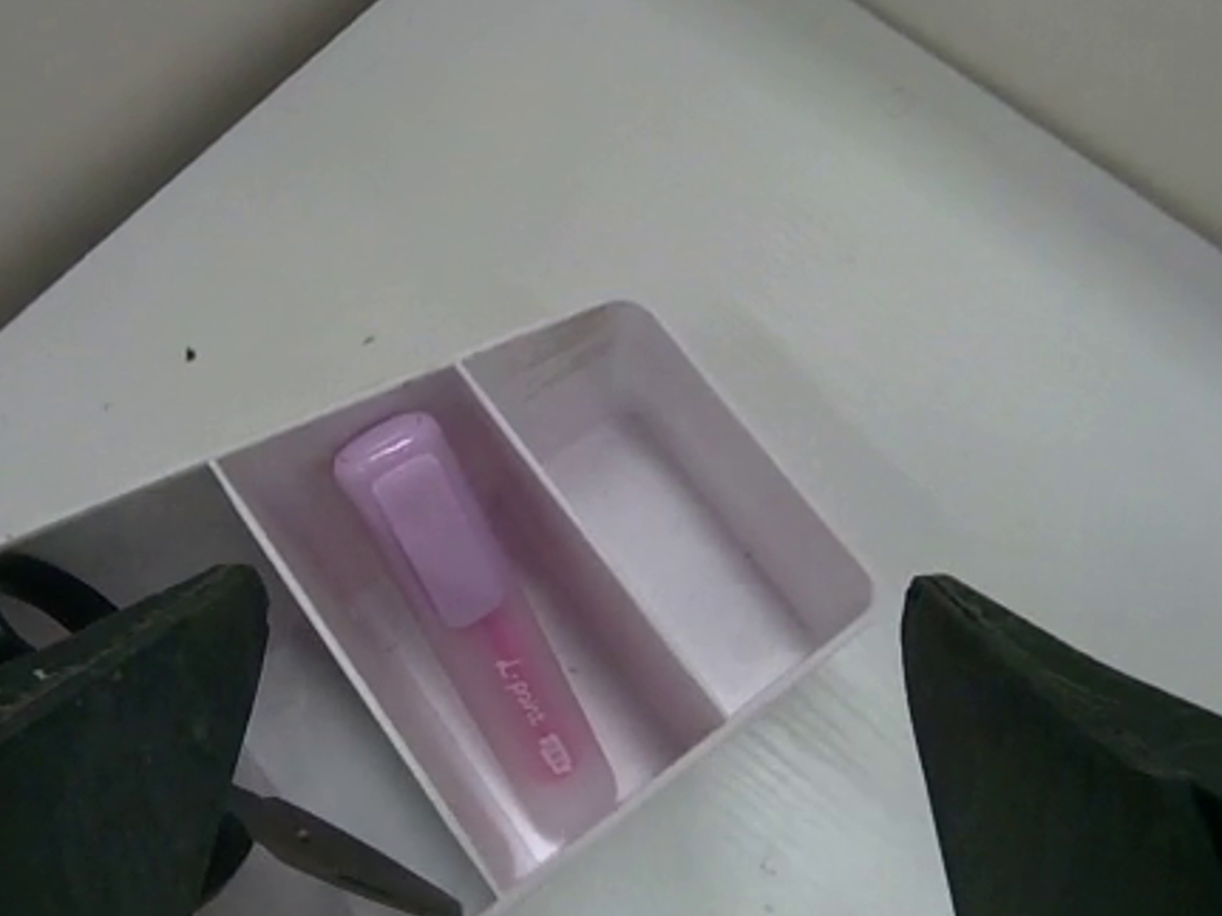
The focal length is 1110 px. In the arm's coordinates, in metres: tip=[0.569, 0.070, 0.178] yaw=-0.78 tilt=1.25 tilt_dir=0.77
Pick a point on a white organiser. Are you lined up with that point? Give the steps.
White organiser: pixel (849, 608)
Going straight down, the gripper lands at: (564, 719)
Offset right in the image ≈ 0.065 m
Offset up in the image ≈ 0.024 m
Image right, in the arm's axes = (cos(yaw), sin(yaw)) = (cos(-0.78), sin(-0.78)) = (0.711, -0.703)
Image up, in the arm's axes = (-sin(yaw), cos(yaw)) = (0.703, 0.711)
Move = offset right × image right + offset up × image up = 0.065 × (0.711, -0.703) + 0.024 × (0.703, 0.711) = (0.063, -0.029) m
Goal = tip + move = (0.569, 0.070) + (0.063, -0.029) = (0.632, 0.041) m
Length of the move = √(0.063² + (-0.029)²) = 0.069 m
Lined up (within 0.02 m)? 0.069 ≥ 0.02, so no
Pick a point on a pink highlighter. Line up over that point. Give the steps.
Pink highlighter: pixel (466, 619)
Going straight down, the gripper lands at: (564, 719)
Offset right in the image ≈ -0.022 m
Offset up in the image ≈ 0.016 m
Image right, in the arm's axes = (cos(yaw), sin(yaw)) = (cos(-0.78), sin(-0.78)) = (0.711, -0.703)
Image up, in the arm's axes = (-sin(yaw), cos(yaw)) = (0.703, 0.711)
Move = offset right × image right + offset up × image up = -0.022 × (0.711, -0.703) + 0.016 × (0.703, 0.711) = (-0.004, 0.027) m
Goal = tip + move = (0.569, 0.070) + (-0.004, 0.027) = (0.565, 0.097) m
Length of the move = √((-0.004)² + 0.027²) = 0.027 m
Lined up before moving (within 0.02 m)? 0.027 ≥ 0.02, so no
